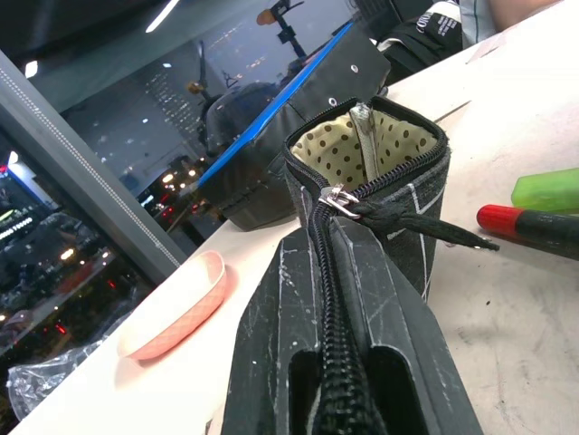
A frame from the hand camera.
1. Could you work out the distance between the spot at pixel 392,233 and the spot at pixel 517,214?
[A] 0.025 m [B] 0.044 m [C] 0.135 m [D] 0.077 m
C
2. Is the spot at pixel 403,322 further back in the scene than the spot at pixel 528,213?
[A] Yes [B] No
B
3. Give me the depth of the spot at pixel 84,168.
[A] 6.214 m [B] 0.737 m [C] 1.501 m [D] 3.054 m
B
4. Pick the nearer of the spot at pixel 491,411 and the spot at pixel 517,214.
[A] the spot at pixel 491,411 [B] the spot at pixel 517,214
A
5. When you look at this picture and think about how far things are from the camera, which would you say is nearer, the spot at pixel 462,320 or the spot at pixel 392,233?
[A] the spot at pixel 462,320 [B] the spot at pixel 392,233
B
